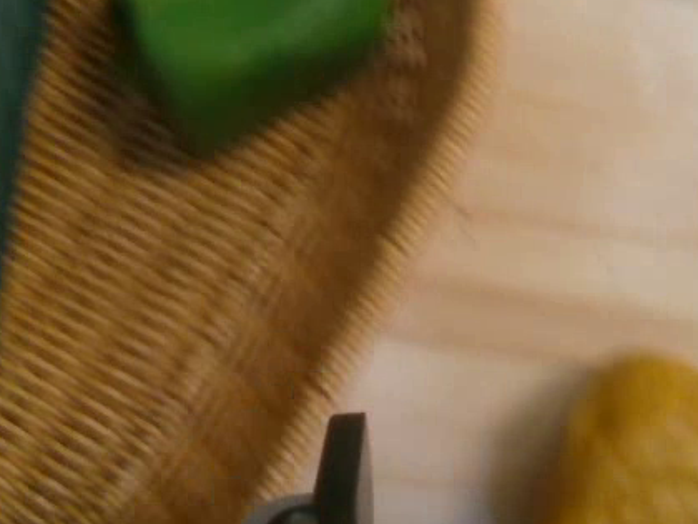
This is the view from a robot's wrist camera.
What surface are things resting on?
a light wooden surface
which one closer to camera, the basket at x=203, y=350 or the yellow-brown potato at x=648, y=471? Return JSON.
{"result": "yellow-brown potato"}
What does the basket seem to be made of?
woven wicker or rattan
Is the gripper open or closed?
It's not clear, because only a small part of the gripper is in view.
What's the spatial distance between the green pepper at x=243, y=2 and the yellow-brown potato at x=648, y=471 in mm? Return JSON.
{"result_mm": 177}
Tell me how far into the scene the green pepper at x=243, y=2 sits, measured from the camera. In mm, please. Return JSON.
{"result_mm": 289}
